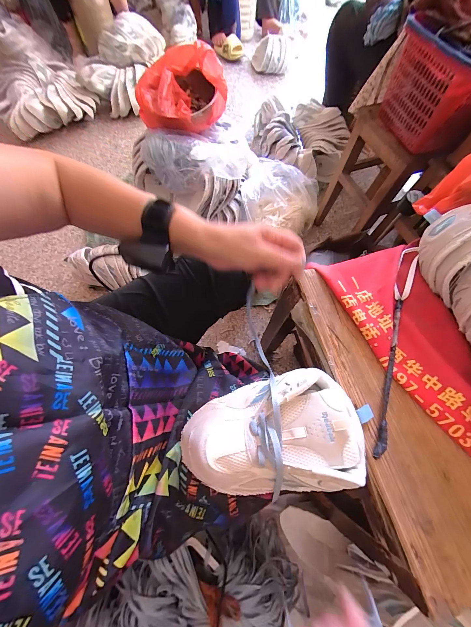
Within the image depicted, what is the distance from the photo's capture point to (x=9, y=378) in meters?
0.16

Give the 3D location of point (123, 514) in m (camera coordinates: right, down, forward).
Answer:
(-0.114, 0.206, 0.245)

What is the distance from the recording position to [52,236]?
967 millimetres

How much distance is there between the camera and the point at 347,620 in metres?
0.21

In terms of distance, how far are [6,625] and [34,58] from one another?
177.0cm

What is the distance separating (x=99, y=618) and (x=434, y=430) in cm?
66.4

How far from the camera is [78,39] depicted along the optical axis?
3.883 ft

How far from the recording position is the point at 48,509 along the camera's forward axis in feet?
0.50

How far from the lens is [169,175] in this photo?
706 millimetres

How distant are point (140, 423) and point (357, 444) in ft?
0.81

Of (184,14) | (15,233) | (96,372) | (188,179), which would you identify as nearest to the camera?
(96,372)

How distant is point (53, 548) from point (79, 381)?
0.10m

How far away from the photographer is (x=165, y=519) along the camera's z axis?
304mm

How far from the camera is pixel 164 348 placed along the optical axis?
38.5 cm

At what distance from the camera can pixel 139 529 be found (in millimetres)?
276

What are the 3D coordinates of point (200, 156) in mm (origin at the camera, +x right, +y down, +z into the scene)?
(-100, -455, 694)

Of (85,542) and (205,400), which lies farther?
(205,400)

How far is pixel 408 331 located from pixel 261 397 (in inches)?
9.57

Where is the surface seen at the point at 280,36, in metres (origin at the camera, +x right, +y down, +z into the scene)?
(0.251, -1.555, 1.343)

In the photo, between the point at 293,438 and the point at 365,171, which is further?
the point at 365,171

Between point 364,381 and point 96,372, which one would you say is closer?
point 96,372

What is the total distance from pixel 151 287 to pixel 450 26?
78.1cm

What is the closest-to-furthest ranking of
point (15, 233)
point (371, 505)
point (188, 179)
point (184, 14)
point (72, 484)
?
point (72, 484) < point (15, 233) < point (371, 505) < point (188, 179) < point (184, 14)
